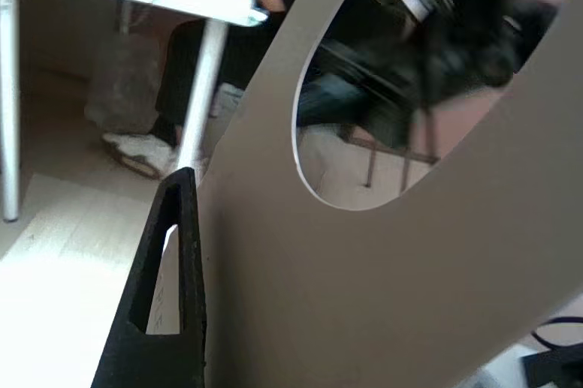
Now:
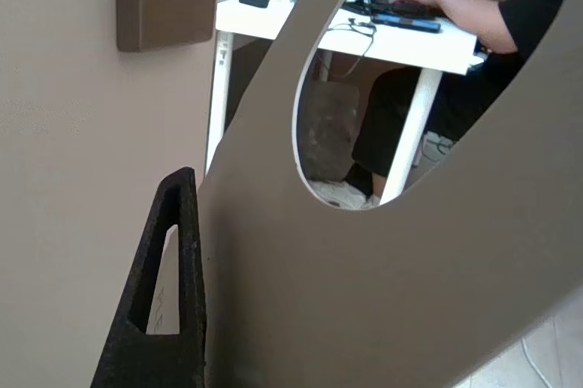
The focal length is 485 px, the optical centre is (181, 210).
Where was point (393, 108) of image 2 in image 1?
[188, 59]
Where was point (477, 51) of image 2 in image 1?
[256, 6]
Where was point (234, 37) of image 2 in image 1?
out of view
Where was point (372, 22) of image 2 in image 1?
out of view
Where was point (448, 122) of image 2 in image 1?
[236, 74]
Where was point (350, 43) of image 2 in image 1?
out of view
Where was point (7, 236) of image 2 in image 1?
out of view
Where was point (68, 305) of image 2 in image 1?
out of view
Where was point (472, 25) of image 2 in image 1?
out of view
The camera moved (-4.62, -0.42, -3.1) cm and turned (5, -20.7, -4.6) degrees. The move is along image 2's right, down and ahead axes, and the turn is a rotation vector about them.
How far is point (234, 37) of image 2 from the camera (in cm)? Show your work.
In image 1: out of view, so can't triangulate
Depth ≈ 113.5 cm
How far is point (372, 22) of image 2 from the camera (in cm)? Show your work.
In image 1: out of view, so can't triangulate
Depth ≈ 104.8 cm
